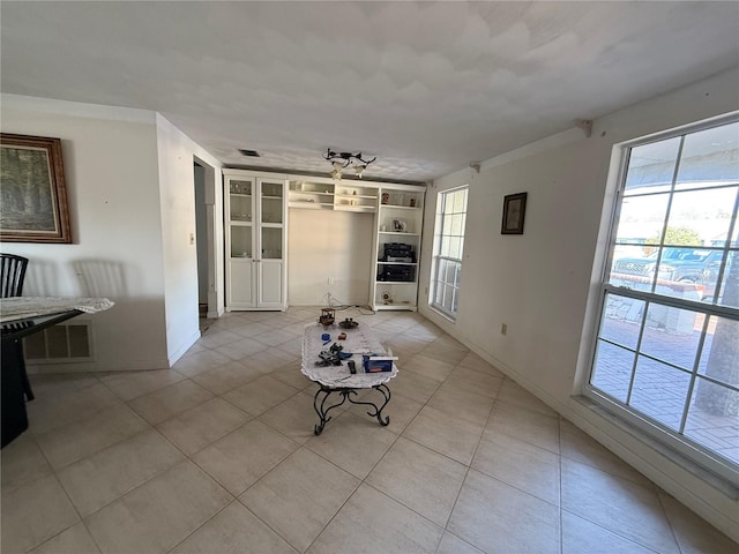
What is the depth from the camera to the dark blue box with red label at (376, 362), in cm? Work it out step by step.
Opposite edges: (362, 364), (393, 362)
True size parallel to the image plane ~ 20.6 cm
Size in the image = sqrt((393 - 362)**2 + (364 - 362)**2) = 31 px
Focal length ~ 290 px
Distance from the camera = focal length * true size / size in the image = 290 * 20.6 / 31 = 192.7 cm
